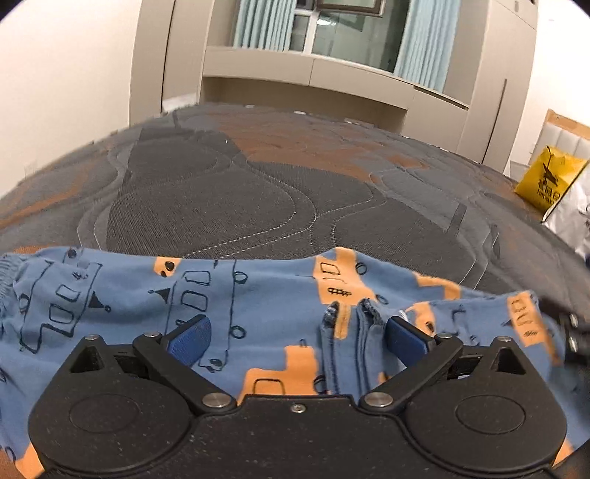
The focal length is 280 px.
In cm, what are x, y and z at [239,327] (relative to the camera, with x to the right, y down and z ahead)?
(-3.3, 4.0, 14.5)

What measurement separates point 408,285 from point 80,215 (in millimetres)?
321

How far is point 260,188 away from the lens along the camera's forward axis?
336 millimetres

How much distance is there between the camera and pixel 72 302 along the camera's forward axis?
0.345 ft

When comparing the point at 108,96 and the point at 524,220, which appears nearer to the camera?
the point at 524,220

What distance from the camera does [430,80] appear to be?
172.6 centimetres

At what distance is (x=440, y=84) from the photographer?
5.713ft

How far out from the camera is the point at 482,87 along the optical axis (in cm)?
136.1

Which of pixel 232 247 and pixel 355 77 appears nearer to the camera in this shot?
pixel 232 247

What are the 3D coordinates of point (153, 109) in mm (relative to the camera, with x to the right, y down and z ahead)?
(-978, -962, 1471)

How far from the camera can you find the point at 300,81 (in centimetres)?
143.3

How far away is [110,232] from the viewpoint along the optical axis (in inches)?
8.16

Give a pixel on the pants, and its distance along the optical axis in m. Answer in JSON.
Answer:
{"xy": [257, 306], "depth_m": 0.158}

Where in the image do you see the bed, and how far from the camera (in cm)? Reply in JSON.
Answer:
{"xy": [257, 192], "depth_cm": 32.4}

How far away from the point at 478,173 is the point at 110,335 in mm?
1194

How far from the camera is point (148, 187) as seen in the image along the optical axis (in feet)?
0.957

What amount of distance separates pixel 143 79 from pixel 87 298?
6.352 ft

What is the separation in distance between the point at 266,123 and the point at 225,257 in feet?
2.186

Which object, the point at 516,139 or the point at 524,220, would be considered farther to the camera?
the point at 516,139
